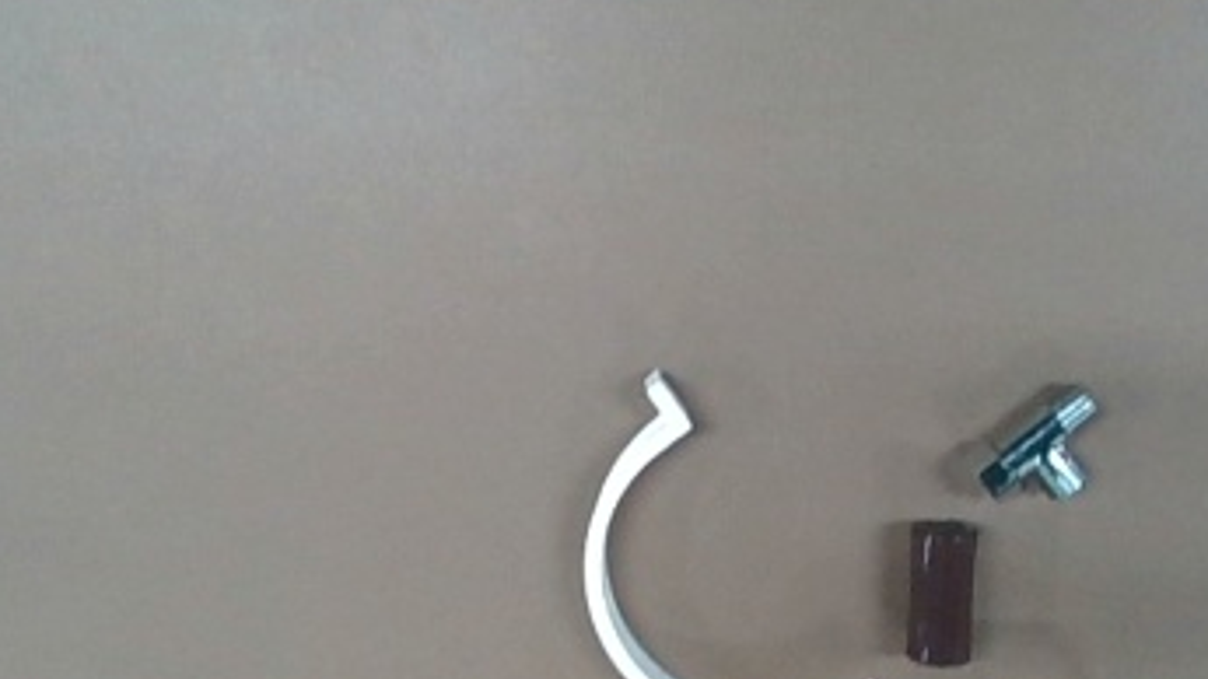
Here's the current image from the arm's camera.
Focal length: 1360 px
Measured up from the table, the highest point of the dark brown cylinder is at one inch.
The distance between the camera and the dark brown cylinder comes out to twenty-three inches.
